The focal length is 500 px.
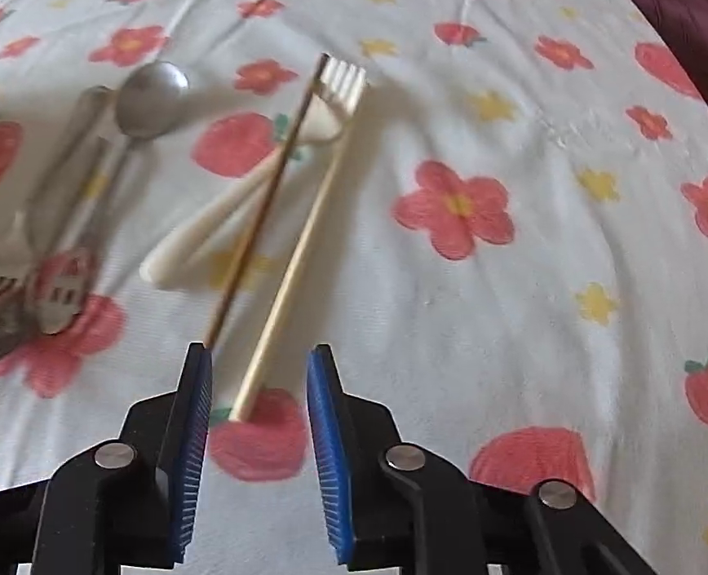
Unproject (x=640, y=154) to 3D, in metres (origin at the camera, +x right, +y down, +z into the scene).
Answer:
(0.173, -0.071, 0.255)

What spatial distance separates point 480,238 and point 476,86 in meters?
0.116

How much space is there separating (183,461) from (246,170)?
17.1 cm

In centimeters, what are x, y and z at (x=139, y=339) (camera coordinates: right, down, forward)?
(-8.0, 2.1, 17.6)

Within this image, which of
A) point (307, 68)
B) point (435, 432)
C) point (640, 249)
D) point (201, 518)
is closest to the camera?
point (201, 518)

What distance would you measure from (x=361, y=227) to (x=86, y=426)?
0.136 meters

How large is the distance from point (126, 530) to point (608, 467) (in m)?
0.164

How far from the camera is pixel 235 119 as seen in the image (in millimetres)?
247

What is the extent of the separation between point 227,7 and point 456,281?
0.268m

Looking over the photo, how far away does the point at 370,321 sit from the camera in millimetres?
188

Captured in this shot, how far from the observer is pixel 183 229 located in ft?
0.642

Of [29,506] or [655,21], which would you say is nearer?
[29,506]

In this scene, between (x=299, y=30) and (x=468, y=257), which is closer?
(x=468, y=257)

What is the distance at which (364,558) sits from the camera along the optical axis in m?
0.070

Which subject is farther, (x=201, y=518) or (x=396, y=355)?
(x=396, y=355)

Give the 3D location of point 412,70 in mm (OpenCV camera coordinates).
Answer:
(39, -127, 280)

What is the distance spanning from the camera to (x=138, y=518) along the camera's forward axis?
0.066m

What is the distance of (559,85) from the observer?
0.285 m

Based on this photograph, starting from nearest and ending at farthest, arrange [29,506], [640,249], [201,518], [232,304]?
[29,506]
[201,518]
[232,304]
[640,249]

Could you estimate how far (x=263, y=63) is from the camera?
0.278 metres

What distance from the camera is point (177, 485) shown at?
0.074 m

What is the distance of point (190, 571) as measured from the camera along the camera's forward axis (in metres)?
0.134

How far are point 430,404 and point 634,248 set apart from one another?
0.130 meters
